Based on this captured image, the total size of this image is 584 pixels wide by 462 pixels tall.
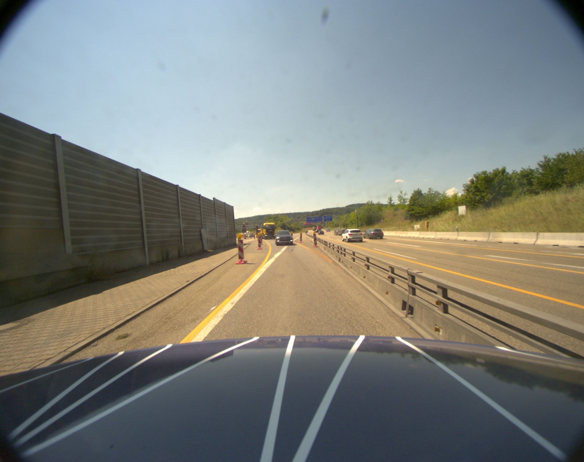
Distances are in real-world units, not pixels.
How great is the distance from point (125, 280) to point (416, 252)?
52.2 ft

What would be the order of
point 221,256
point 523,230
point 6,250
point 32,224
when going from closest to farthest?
1. point 6,250
2. point 32,224
3. point 221,256
4. point 523,230

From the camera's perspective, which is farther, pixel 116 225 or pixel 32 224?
pixel 116 225

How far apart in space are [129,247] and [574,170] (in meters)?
35.0

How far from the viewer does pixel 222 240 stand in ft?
80.3

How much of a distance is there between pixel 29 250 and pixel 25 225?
81 cm

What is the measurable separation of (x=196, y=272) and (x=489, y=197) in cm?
3277

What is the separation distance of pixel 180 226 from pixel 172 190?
8.95ft

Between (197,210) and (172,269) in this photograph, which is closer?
(172,269)

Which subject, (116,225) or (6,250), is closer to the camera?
(6,250)

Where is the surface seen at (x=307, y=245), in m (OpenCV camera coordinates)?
(1.56, 1.37, 22.93)

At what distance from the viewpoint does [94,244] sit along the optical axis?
851cm

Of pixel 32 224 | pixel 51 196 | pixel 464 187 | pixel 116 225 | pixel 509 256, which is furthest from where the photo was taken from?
pixel 464 187

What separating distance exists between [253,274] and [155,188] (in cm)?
951

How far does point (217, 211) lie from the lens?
2402cm

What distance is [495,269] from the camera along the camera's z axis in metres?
7.58

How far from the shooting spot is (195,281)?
7265mm

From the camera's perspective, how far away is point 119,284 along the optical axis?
7595mm

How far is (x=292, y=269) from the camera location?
9.17m

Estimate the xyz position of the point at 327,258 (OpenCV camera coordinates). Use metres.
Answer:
(2.03, 1.48, 12.05)

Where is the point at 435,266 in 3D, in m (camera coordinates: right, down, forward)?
(5.96, 1.40, 8.59)

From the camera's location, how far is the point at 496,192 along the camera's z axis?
24.2 metres

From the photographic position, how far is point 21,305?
5.45 m
